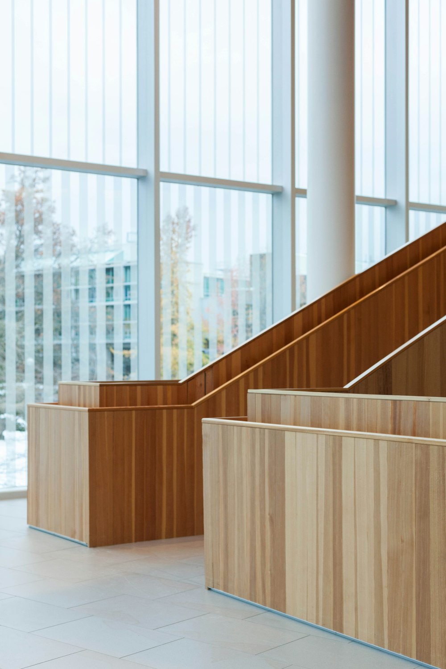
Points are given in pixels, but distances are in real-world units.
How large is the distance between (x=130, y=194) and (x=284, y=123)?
1.67 metres

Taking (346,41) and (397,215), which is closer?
(346,41)

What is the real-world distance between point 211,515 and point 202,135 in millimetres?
4345

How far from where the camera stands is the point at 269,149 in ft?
24.6

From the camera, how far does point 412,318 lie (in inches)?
196

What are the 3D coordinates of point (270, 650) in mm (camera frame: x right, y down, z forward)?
(149, 1003, 2682)

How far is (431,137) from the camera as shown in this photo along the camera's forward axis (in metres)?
8.73

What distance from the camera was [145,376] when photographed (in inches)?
263

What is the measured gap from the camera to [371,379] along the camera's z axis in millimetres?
3920

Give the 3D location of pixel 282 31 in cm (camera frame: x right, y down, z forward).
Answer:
(53, -268, 748)

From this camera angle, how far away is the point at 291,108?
7.39m

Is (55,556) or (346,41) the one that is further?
(346,41)

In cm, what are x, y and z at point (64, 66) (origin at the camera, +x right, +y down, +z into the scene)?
(-120, -202, 635)

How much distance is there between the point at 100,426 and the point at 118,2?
390cm

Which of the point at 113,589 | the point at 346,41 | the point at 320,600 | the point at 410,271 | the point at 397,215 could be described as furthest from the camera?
the point at 397,215

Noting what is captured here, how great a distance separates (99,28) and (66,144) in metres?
1.00

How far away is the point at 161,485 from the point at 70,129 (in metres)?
3.16

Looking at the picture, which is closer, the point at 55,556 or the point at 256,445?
the point at 256,445

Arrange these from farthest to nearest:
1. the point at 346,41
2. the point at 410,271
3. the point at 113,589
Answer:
the point at 346,41 → the point at 410,271 → the point at 113,589

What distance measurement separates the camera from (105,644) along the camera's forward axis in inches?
109

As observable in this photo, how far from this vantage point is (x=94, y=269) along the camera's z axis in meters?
6.48

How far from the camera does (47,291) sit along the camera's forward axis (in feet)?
20.5

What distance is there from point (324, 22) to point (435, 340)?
318 cm
